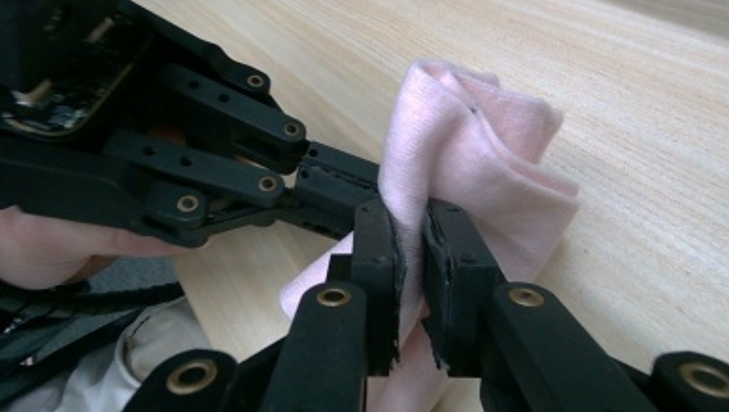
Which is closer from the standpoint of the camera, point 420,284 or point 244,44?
point 420,284

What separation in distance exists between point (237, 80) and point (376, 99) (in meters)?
0.070

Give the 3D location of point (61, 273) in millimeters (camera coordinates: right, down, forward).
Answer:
(-114, 25, 155)

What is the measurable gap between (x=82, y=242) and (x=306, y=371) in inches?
4.68

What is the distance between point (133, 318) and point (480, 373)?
30.4 centimetres

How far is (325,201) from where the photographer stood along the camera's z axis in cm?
12.3

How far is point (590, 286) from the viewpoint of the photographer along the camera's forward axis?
0.120 metres

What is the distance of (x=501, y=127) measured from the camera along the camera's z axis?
93 mm

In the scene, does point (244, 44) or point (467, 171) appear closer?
point (467, 171)

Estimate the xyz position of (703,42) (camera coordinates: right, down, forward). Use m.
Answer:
(0.118, -0.057, 0.140)

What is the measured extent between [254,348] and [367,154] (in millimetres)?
90

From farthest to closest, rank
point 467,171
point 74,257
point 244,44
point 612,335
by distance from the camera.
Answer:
point 244,44 > point 74,257 > point 612,335 > point 467,171

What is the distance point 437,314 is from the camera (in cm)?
7.9

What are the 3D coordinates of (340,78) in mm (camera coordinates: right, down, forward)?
(-12, -63, 204)

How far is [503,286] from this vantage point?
0.226 feet

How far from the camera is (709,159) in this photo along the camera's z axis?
0.123 metres

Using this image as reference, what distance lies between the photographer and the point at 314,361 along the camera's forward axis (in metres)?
0.053

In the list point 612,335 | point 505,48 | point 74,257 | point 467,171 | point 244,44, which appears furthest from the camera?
point 244,44

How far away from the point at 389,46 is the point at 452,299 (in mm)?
160

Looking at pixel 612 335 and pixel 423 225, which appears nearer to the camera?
pixel 423 225

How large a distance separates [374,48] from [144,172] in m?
0.132

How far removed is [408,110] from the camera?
84mm

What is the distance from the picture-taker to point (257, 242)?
0.178m
